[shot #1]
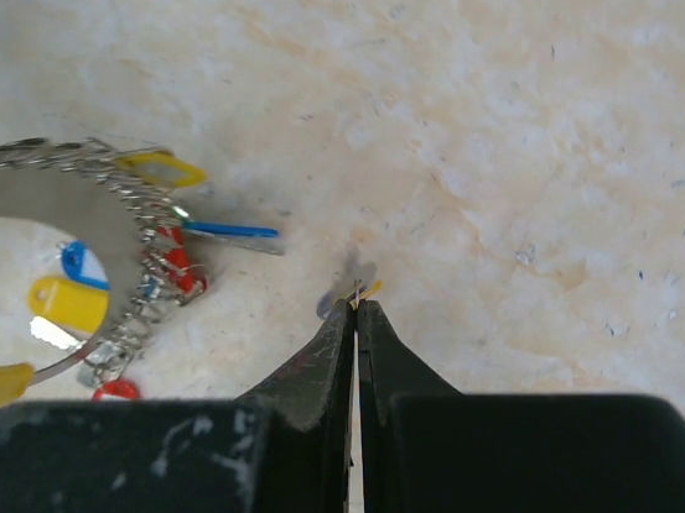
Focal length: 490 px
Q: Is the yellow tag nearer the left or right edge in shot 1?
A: left
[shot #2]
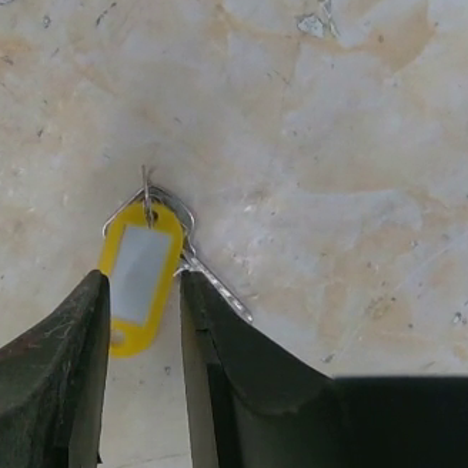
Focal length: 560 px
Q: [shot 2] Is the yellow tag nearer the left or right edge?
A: left
